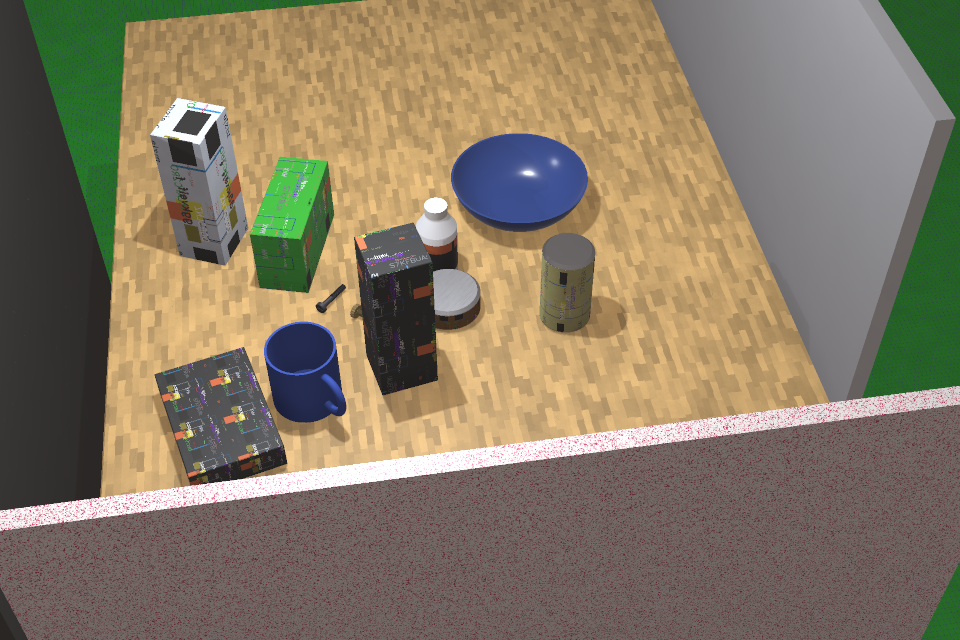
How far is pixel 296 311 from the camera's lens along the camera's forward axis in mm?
1683

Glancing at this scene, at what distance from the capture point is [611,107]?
77.70 inches

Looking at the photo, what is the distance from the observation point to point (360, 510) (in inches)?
42.77

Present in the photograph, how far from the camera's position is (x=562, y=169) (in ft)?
6.003

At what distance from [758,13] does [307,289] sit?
2.269 ft

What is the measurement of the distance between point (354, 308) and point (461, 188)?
25.8cm

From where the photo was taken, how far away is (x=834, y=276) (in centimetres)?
151.0

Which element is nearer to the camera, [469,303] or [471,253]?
[469,303]

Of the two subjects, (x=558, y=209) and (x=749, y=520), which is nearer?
(x=749, y=520)

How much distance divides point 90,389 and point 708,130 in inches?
45.47

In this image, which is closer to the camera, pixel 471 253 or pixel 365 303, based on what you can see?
pixel 365 303

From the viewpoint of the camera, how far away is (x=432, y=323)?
1.521m

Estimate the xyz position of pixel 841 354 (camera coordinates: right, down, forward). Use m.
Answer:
(0.429, 0.041, 1.517)

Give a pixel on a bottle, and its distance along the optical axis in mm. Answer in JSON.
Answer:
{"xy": [439, 234], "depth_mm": 1654}

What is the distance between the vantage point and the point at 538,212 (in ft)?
5.923

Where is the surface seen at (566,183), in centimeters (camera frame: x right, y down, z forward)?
(12.3, -19.4, 182.0)

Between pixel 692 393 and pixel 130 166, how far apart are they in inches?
35.13

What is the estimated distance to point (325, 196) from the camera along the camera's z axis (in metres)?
1.744
